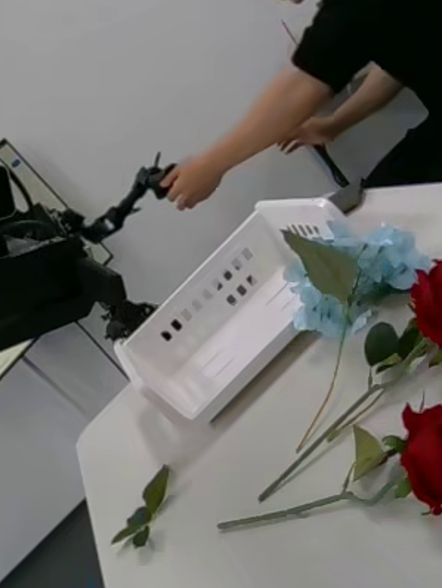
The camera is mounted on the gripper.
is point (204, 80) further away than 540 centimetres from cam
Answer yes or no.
no

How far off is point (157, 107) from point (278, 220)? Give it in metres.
1.709 metres

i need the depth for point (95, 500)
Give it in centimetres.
88.5 centimetres

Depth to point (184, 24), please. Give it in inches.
97.8 inches

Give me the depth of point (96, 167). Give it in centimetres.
249.9 centimetres

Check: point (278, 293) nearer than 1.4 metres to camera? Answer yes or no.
yes

